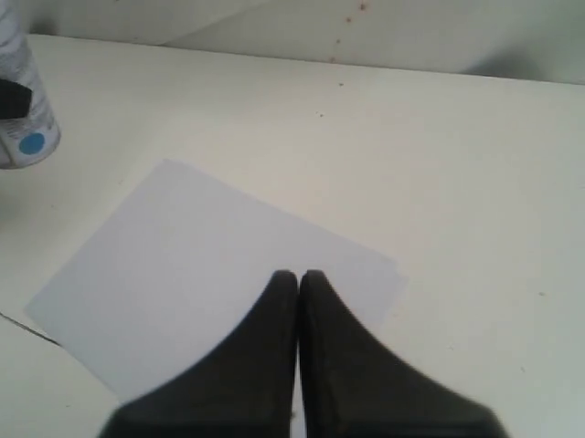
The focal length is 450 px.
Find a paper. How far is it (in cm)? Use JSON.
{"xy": [175, 268], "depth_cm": 43.2}
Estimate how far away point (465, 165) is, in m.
0.430
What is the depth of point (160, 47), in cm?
65.0
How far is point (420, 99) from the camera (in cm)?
48.9
